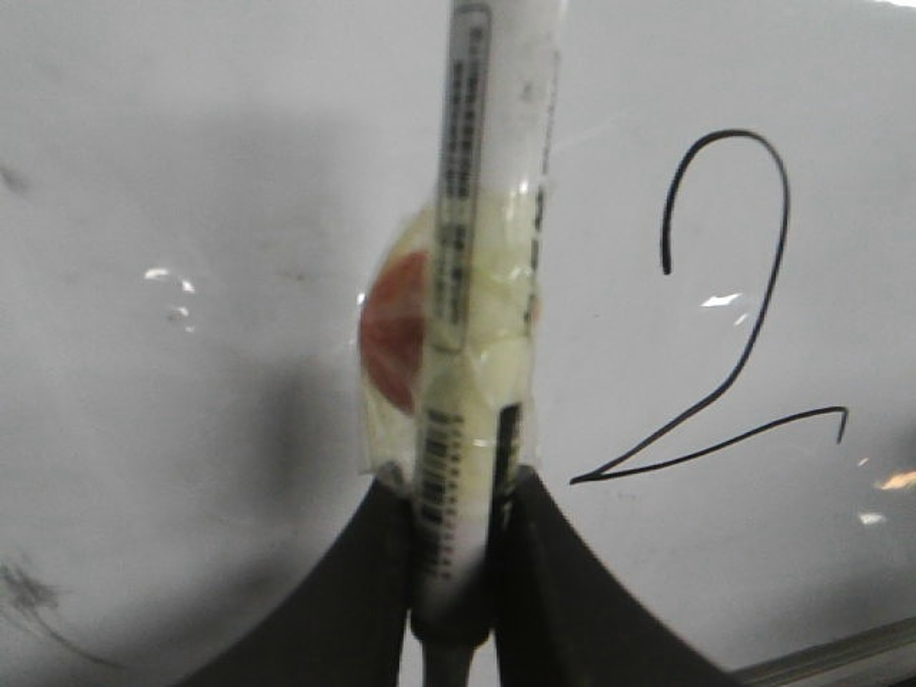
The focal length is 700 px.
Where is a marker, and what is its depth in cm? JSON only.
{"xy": [501, 72], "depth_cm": 7.7}
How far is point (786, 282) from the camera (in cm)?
20.2
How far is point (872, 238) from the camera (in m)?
0.217
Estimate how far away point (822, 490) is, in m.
0.220
